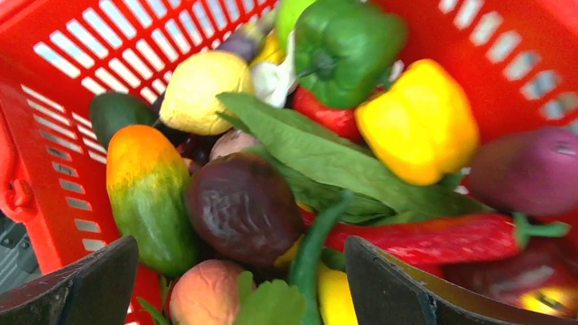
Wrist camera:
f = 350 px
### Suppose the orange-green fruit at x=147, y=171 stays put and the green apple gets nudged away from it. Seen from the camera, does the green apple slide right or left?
right

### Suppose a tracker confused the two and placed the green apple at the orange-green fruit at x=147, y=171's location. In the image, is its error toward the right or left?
left

